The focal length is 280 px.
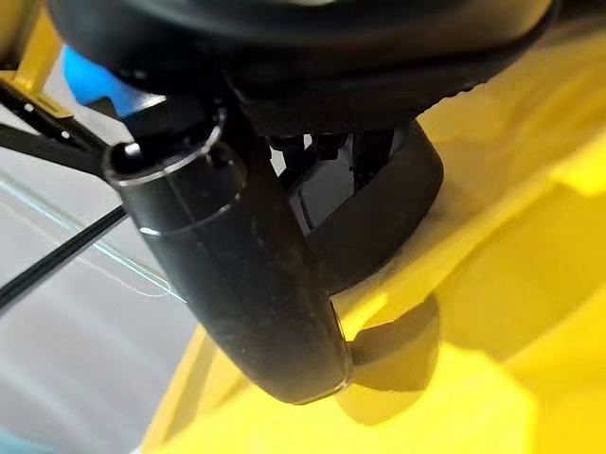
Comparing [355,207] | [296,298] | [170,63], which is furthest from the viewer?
[355,207]

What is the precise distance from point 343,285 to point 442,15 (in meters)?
0.115

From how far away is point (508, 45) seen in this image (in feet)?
0.143

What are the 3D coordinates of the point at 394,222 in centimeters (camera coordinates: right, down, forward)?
(4.6, -0.7, 13.9)

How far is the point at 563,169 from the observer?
11.2cm

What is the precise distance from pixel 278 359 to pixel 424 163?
0.120m

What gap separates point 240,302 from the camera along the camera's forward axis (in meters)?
0.061

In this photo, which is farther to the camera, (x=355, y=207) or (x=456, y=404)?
(x=355, y=207)

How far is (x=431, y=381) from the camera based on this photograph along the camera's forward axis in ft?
0.317

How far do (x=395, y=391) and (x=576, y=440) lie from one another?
0.048 metres

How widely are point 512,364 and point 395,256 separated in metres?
0.067

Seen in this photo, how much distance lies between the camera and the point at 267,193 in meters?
0.056

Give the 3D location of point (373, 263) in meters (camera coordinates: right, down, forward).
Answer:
(0.036, 0.013, 0.140)

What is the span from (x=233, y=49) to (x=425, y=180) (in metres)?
0.126

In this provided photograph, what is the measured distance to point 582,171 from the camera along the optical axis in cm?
10.8

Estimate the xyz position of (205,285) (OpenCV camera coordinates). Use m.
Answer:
(-0.020, 0.010, 0.058)

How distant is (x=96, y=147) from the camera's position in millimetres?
577

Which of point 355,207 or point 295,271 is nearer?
point 295,271

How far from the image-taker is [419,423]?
93 mm

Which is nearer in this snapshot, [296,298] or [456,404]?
[296,298]

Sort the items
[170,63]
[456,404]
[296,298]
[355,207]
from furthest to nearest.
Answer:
[355,207]
[456,404]
[296,298]
[170,63]

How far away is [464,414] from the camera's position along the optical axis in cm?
8.7
